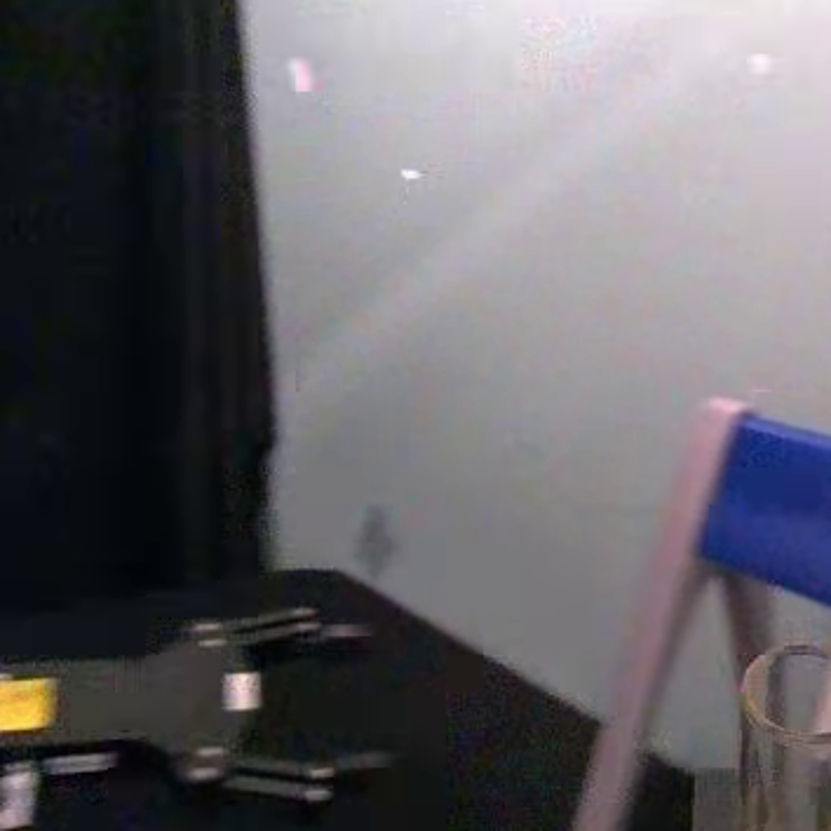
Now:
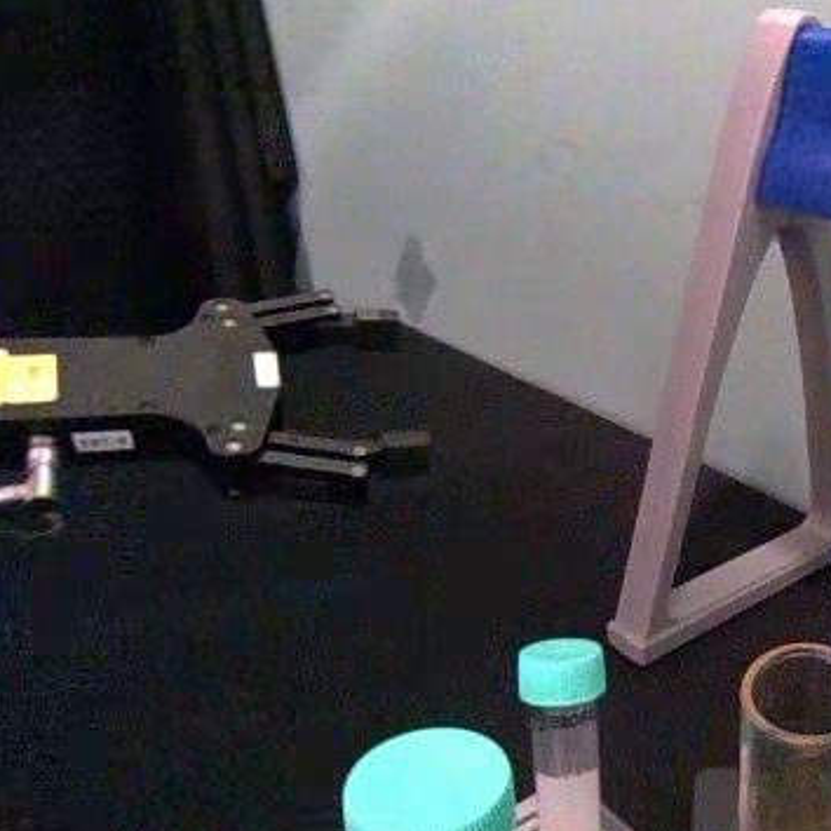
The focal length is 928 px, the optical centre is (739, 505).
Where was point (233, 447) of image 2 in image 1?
[200, 773]
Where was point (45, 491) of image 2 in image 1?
[28, 819]
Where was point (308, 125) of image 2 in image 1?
[294, 398]
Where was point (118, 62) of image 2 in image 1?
[127, 339]
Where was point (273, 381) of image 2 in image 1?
[244, 703]
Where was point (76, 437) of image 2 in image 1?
[53, 761]
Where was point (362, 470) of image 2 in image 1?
[318, 794]
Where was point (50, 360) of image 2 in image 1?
[38, 685]
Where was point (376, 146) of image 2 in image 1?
[356, 424]
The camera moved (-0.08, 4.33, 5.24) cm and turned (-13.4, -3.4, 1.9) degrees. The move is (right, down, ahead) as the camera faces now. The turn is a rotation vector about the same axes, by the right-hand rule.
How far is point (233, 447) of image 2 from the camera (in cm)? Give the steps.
In image 1: (200, 773)
Lens distortion: small
Without the rotation = (200, 773) rotated by (13.4, 3.4, -1.9) degrees = (296, 560)
Shift in y = 560 - 447 = 113 px
Pixels from centre = 560 - 505 = 55 px
Depth = (focal length · move down - pixels from centre · move ahead) / shift = (928 · 4.33 - 55 · 5.24) / 113 = (4018.24 - 288.2) / 113 = 3730.04 / 113 = 33.0 cm
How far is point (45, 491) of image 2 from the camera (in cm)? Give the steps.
In image 1: (28, 819)
Lens distortion: too large to triangulate
Depth ≈ 30.7 cm
